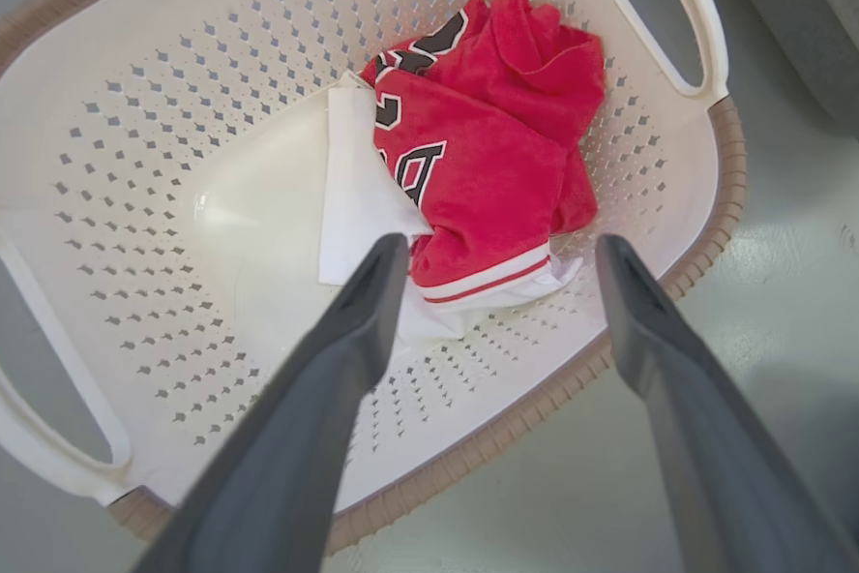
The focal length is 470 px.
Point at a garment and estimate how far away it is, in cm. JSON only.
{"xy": [488, 86], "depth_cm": 26.9}
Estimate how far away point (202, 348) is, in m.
0.228
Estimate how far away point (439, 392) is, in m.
0.226
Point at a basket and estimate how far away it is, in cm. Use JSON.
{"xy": [119, 173], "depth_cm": 21.6}
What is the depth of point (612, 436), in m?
0.326
